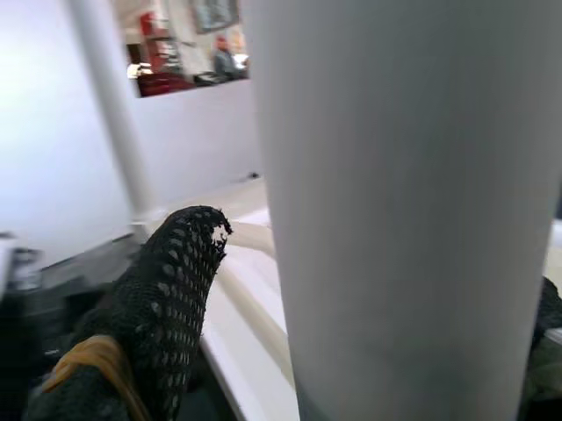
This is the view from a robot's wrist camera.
Where along the depth axis is the spot at (176,241), counting from the camera? Report lengths in cm.
7.4 cm.
Where along the depth axis is the spot at (396,74), counting from the camera? Report lengths in cm.
4.2 cm.
Where along the depth axis is the spot at (291,65), counting from the camera? Report lengths in cm.
4.6 cm.
